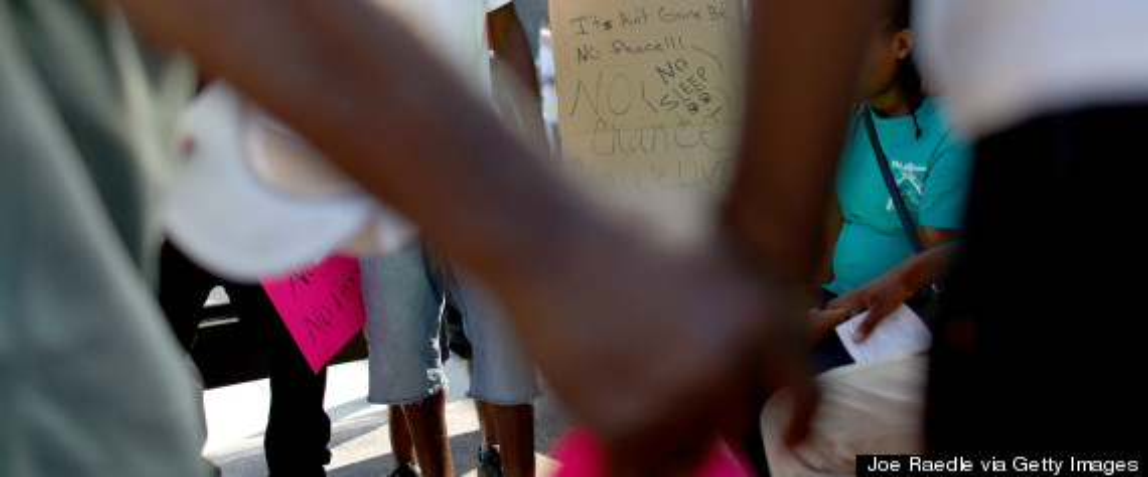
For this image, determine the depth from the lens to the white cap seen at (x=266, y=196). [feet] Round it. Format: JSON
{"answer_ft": 6}
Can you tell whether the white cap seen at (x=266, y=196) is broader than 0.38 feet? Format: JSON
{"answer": true}
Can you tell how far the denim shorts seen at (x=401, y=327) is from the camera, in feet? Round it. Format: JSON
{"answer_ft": 11}
